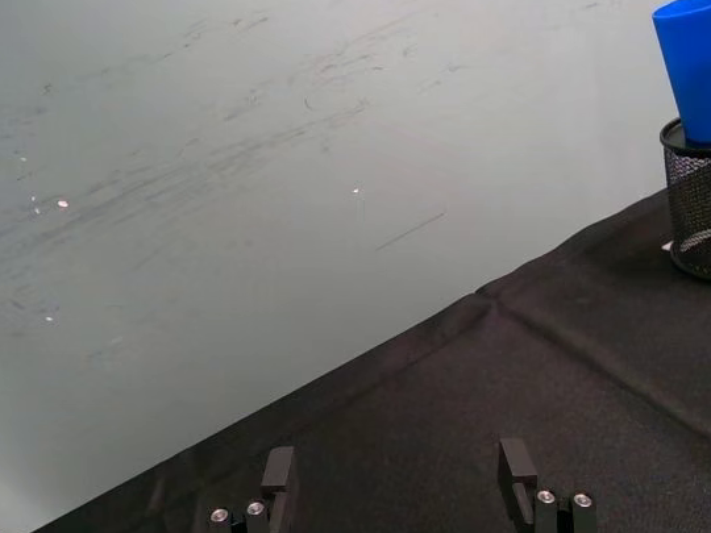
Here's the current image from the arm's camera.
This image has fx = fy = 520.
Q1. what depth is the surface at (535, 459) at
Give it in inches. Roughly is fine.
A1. 11 inches.

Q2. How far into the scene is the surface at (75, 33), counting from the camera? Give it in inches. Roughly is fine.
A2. 22 inches.

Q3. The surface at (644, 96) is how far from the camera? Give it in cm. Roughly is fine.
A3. 80 centimetres.

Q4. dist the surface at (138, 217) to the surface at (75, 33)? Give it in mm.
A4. 207 millimetres.

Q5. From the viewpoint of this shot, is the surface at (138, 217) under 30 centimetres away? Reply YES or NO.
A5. NO.

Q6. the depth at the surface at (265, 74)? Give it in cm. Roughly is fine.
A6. 62 centimetres.

